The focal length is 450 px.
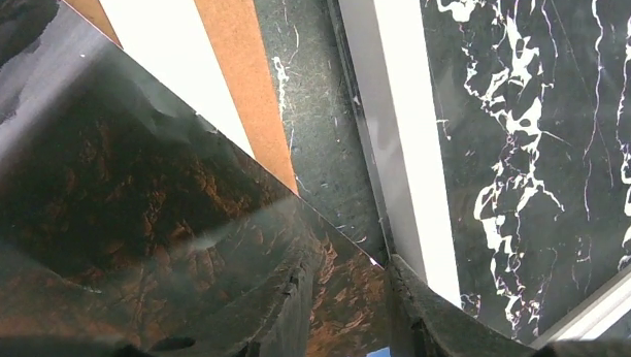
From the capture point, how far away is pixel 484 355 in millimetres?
64

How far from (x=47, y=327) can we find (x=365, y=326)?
13.4cm

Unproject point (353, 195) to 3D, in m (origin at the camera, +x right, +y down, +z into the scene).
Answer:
(0.018, 0.008, 0.204)

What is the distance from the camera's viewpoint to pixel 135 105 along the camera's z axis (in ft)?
0.487

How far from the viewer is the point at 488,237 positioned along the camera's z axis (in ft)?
0.860

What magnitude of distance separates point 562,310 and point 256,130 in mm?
307

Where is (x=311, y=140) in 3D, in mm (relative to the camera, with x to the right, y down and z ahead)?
(-1, -15, 186)

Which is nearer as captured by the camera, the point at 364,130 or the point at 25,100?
the point at 25,100

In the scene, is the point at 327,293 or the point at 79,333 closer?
the point at 79,333

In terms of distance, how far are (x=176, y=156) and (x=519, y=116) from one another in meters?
0.180

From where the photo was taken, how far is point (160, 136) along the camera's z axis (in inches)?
6.10

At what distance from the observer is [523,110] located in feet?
0.779

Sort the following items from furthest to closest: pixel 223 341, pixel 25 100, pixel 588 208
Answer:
1. pixel 588 208
2. pixel 25 100
3. pixel 223 341

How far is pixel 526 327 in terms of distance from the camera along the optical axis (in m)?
0.322

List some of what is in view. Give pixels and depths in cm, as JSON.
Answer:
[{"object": "brown backing board", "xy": [233, 46], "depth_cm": 15.7}]

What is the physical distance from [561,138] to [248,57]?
0.201m

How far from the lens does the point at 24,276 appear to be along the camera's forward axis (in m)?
0.150

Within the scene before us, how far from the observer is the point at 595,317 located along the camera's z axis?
321 mm
